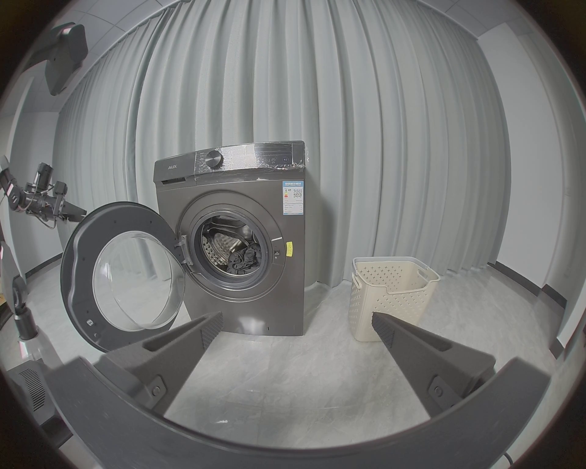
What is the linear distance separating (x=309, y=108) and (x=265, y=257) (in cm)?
84.4

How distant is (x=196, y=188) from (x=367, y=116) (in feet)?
3.273

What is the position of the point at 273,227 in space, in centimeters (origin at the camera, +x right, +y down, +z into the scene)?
(-6.5, -2.0, 53.9)

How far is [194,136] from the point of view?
2.852 feet

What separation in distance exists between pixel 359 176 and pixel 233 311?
1017mm

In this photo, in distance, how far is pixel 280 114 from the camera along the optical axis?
2.661 feet

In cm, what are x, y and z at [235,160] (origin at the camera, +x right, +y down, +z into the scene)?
(-18.6, -23.6, 46.4)

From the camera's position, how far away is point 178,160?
18.33 inches

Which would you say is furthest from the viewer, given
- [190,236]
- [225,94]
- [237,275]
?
[225,94]

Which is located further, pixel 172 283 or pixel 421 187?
pixel 421 187

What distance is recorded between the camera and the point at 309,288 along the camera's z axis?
1098mm

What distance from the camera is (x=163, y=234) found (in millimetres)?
461

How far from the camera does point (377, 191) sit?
0.882m

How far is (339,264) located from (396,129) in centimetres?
97.0

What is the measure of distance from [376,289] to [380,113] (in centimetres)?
96.6

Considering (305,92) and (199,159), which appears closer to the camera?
(199,159)

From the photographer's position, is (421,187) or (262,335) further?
(421,187)

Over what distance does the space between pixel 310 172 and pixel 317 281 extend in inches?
30.59

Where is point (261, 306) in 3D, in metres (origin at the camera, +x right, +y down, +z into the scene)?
(-0.135, 0.312, 0.633)

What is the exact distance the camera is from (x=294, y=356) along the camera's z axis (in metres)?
0.595

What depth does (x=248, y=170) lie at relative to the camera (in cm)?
47.2

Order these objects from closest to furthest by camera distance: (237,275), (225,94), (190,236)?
1. (190,236)
2. (237,275)
3. (225,94)

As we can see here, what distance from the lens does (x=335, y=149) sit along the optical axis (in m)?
0.840
